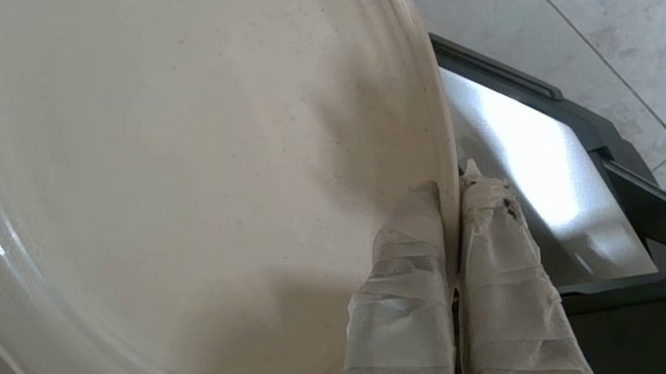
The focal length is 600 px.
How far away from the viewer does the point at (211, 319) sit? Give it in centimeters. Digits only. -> 21.4
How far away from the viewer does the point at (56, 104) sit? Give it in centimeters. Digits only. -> 21.3
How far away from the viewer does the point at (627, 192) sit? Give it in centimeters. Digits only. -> 41.7
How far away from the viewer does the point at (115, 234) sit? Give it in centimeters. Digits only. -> 22.1
